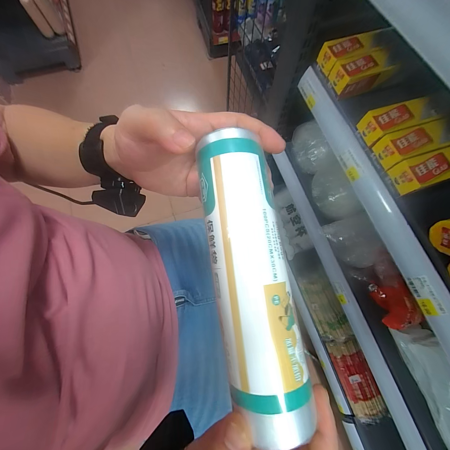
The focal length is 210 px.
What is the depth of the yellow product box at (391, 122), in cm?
36.0
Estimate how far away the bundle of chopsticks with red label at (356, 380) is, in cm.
73.9
